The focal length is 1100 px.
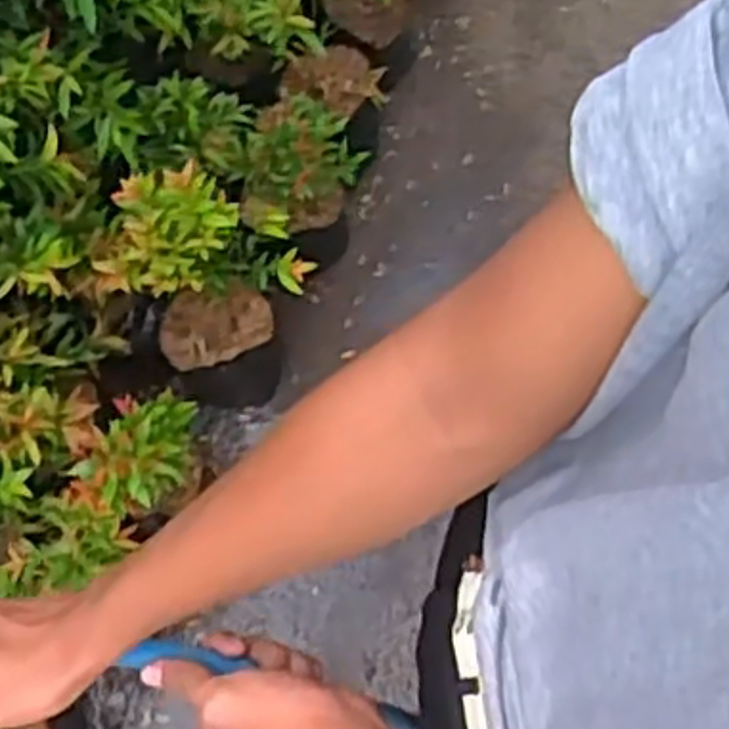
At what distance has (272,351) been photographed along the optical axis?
1.527 metres

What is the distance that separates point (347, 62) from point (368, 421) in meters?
1.186

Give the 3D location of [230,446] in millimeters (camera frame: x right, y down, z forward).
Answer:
(-190, 118, 1599)

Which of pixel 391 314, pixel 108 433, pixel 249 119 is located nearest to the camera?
pixel 108 433

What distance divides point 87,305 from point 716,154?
1.205 meters

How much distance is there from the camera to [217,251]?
4.465ft

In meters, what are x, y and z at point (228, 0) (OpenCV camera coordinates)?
(-0.165, -0.446, 1.365)

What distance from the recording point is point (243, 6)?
4.462 feet

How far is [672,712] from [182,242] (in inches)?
41.81

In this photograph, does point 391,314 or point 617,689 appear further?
point 391,314

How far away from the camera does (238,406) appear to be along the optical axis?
154.7cm

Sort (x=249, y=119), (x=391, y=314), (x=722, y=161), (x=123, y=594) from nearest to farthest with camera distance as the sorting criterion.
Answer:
(x=722, y=161) → (x=123, y=594) → (x=249, y=119) → (x=391, y=314)

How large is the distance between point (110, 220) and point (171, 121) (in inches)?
6.58

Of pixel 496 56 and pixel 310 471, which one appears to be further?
pixel 496 56

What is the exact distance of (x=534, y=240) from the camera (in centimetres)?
42.2

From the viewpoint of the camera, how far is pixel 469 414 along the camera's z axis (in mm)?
453

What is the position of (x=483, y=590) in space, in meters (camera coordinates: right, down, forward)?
(0.058, 0.111, 0.539)

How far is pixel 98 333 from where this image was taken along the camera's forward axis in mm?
1449

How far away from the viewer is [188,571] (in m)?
0.536

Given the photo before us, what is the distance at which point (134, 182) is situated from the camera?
1343 millimetres

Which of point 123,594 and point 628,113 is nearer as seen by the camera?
point 628,113

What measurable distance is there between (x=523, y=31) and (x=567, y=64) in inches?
3.61

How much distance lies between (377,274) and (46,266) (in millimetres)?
518
